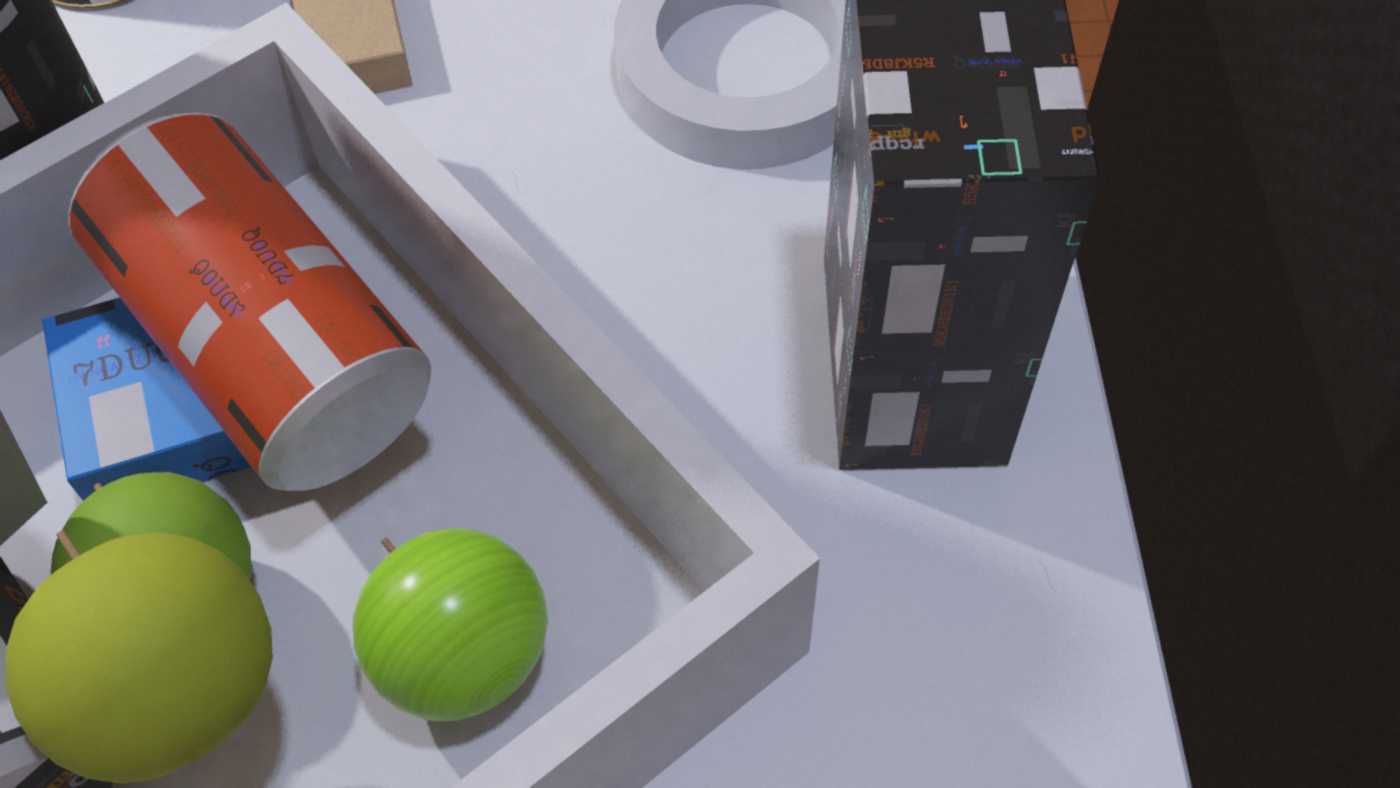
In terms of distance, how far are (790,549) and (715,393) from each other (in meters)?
0.13

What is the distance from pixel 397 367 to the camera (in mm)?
485

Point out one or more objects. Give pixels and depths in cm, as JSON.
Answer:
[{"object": "box", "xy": [950, 223], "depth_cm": 42.8}]

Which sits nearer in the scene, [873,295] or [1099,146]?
[873,295]

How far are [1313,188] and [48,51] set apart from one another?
20.72 inches

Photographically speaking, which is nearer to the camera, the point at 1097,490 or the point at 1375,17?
the point at 1097,490

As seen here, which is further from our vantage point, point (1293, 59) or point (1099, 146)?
point (1099, 146)

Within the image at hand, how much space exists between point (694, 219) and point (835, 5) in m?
0.11

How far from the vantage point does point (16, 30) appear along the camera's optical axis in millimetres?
522

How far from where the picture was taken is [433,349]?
0.58 metres

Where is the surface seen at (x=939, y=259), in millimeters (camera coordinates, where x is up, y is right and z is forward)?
(39, 69, 442)

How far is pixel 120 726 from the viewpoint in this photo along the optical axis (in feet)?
1.32

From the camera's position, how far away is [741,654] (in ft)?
1.53

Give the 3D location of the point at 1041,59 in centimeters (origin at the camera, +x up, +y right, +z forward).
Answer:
(9.5, 9.7, 43.4)

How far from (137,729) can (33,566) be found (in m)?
0.16

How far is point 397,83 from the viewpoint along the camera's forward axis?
0.65m

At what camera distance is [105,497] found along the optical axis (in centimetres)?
48.4

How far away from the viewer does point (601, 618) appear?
0.52 meters
